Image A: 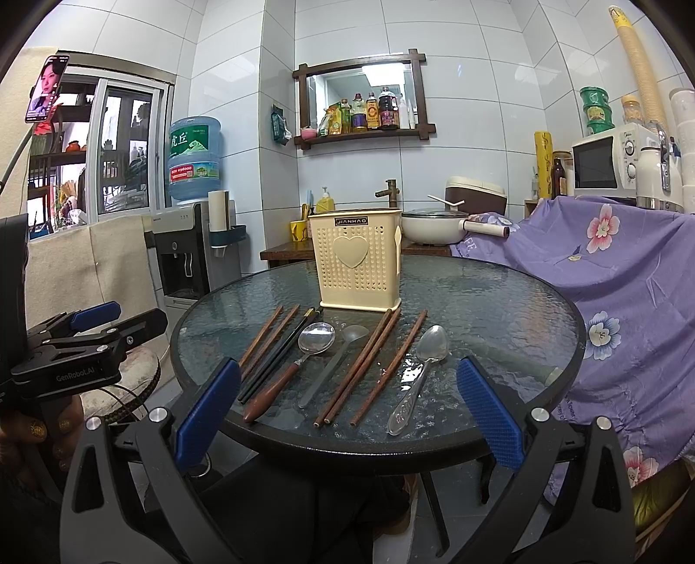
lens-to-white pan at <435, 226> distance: 37 inches
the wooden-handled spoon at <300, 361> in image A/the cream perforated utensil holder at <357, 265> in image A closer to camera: the wooden-handled spoon
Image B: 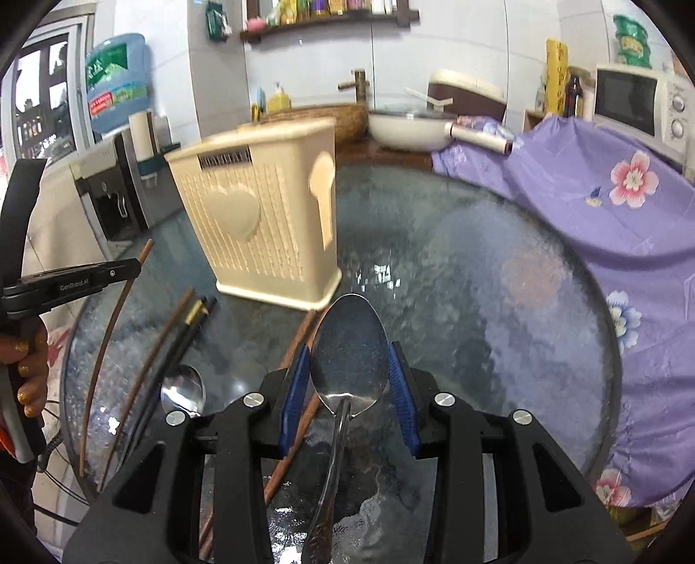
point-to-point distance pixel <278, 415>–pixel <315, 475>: 4 inches
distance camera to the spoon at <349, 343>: 5 inches
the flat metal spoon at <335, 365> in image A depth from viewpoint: 12 inches
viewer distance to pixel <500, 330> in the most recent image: 8 inches
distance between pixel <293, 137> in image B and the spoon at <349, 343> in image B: 5 inches
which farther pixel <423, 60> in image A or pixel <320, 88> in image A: pixel <320, 88> in image A
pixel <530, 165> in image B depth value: 21 inches
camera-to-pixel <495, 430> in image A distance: 3 inches
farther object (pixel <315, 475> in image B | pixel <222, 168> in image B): pixel <222, 168> in image B
